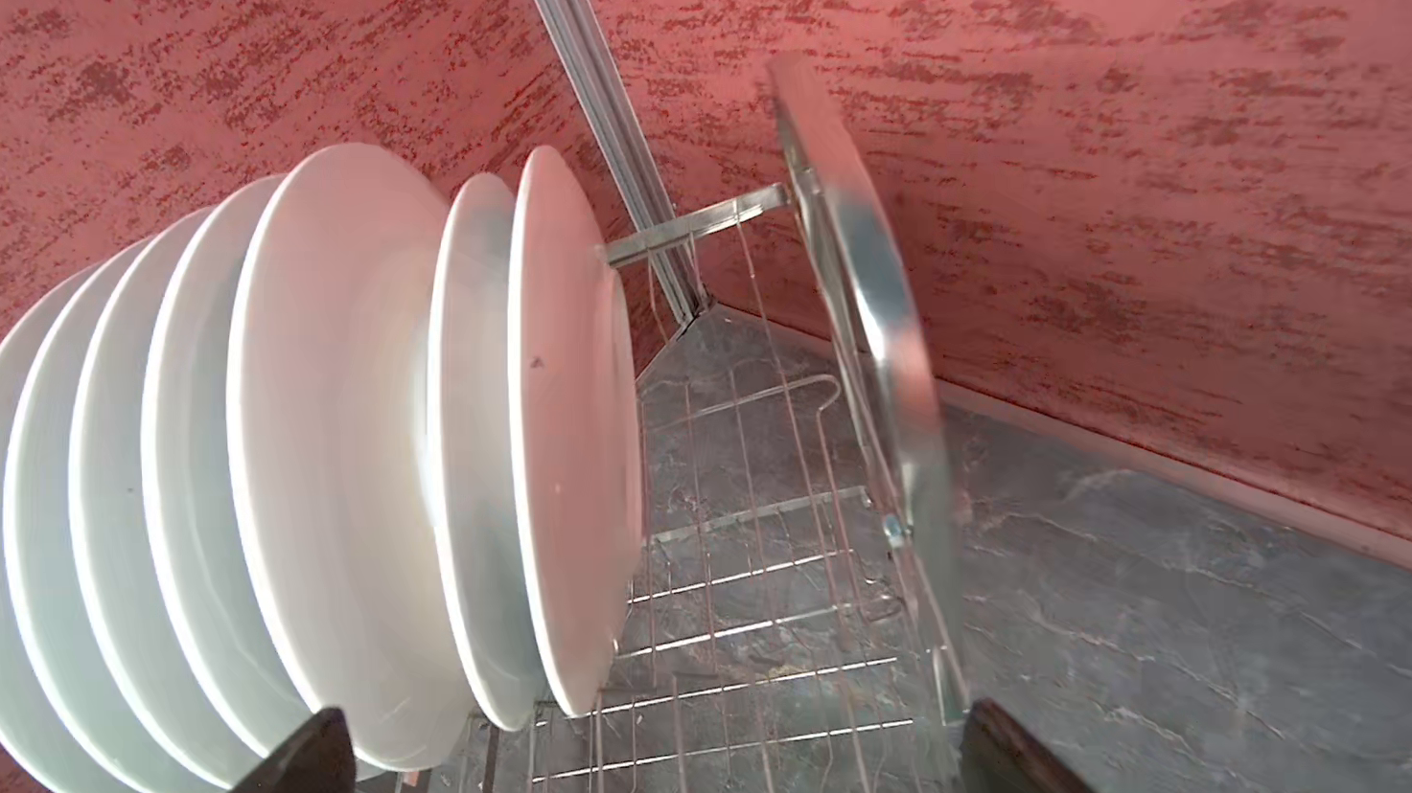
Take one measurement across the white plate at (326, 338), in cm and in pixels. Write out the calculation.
Actual span ≈ 15.8 cm
Edge pixels: (329, 147), (359, 756)
Span in the image = √((359 − 329)² + (756 − 147)²) = 610 px
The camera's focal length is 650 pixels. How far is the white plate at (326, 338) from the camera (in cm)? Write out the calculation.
Distance from the camera = focal length × actual span ÷ span in the image = 650 × 15.8 ÷ 610 = 16.8 cm
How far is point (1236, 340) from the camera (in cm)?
39.8
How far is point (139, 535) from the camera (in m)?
0.158
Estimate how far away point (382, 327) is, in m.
0.180
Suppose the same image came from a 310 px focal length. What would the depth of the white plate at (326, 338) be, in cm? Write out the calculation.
Distance from the camera = focal length × actual span ÷ span in the image = 310 × 15.8 ÷ 610 = 8.0 cm
